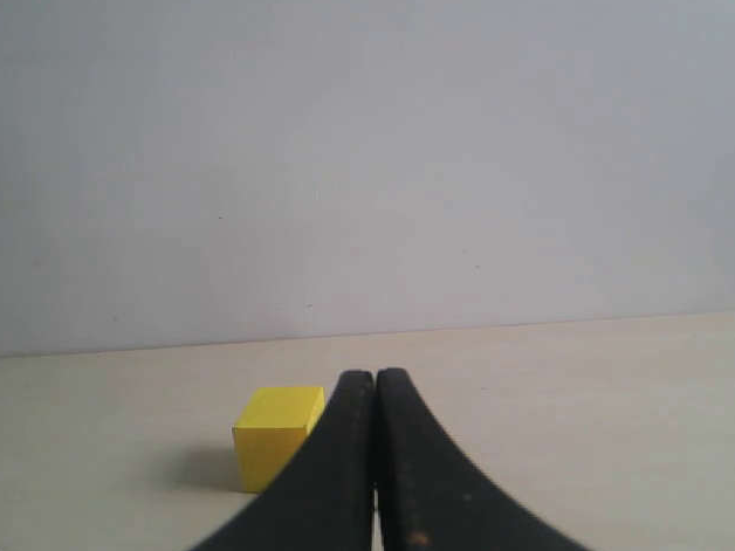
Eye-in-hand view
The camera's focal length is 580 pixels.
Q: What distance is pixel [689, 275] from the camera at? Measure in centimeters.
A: 68.2 centimeters
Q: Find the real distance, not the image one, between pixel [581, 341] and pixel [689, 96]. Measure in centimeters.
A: 28.9 centimeters
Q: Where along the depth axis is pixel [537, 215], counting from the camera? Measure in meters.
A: 0.661 meters
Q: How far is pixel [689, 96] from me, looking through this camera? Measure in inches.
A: 24.4 inches
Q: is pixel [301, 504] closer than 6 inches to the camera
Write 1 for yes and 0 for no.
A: 1
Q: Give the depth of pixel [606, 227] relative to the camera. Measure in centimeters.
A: 66.6 centimeters
